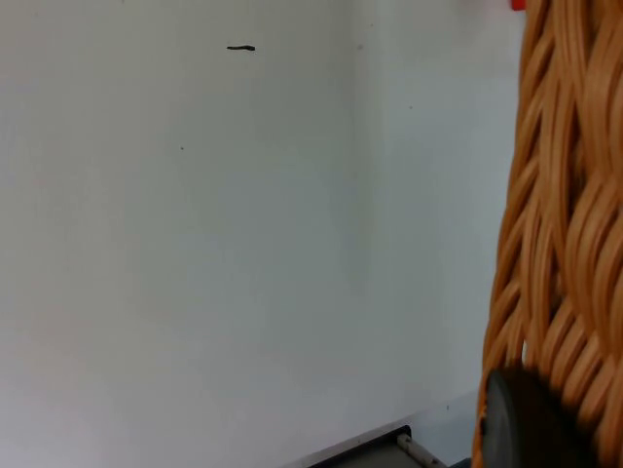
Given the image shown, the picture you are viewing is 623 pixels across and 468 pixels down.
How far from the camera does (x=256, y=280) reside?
32.8cm

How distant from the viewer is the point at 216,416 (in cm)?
33.5

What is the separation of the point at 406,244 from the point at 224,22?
167 mm

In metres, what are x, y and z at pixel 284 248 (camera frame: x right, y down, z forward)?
(-0.017, 0.002, 0.332)

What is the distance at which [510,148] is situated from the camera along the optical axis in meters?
0.393

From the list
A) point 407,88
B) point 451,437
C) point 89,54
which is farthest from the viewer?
point 451,437

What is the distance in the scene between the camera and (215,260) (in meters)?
0.315

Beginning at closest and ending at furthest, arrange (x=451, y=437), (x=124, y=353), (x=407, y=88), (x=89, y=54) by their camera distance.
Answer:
(x=89, y=54)
(x=124, y=353)
(x=407, y=88)
(x=451, y=437)

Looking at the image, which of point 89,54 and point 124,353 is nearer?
point 89,54

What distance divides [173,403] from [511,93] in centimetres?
27.7

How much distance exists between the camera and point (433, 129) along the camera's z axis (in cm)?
36.1

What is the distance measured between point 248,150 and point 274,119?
0.022m

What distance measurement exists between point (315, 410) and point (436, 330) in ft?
0.318

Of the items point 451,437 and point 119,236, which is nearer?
point 119,236

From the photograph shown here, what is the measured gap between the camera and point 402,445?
399 mm

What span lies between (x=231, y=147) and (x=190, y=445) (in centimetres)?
16.4

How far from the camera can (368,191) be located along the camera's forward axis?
13.75 inches

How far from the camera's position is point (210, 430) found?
33.5cm

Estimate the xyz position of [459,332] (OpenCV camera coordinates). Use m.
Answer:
(0.098, 0.060, 0.407)

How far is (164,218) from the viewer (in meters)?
0.297

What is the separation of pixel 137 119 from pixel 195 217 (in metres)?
0.055

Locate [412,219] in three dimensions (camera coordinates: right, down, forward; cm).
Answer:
(6.0, -1.5, 36.8)

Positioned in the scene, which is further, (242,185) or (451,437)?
(451,437)
